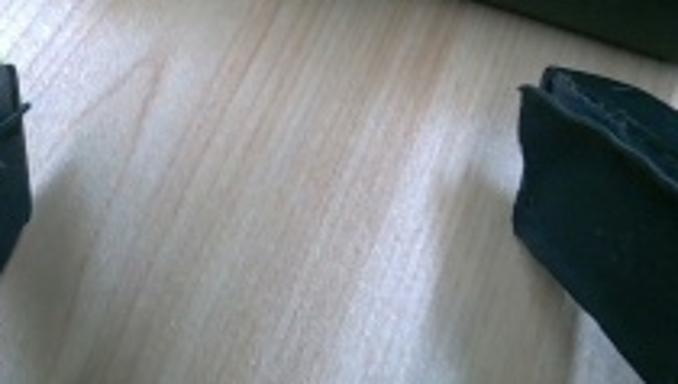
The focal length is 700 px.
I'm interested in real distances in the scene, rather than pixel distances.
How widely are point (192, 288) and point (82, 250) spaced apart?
0.055ft

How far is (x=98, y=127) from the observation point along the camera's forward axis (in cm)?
10.4

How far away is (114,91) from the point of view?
0.106 metres

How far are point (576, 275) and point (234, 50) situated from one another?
6.0cm

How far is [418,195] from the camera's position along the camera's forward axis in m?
0.108

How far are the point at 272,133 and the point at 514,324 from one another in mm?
44

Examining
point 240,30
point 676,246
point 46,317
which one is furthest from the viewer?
point 240,30

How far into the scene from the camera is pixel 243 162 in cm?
10.5

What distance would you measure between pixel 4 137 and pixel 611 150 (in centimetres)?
6.6

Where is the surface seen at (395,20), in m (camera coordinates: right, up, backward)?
(0.009, 0.029, -0.119)

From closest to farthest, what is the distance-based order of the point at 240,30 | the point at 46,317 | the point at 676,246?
the point at 676,246 → the point at 46,317 → the point at 240,30

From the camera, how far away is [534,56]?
120mm

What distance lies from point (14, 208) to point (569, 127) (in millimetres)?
65

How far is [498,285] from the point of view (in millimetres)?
105

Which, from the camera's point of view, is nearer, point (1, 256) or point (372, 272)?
point (1, 256)

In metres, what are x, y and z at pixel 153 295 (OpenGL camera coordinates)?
(-0.026, -0.014, -0.096)

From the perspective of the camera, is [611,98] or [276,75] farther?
[276,75]

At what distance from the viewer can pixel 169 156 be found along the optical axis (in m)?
0.104

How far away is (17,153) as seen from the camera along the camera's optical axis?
0.079 m

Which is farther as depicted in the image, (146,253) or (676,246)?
(146,253)

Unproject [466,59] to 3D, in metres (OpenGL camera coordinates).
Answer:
(0.020, 0.022, -0.118)

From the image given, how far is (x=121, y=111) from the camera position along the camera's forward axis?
10.5cm
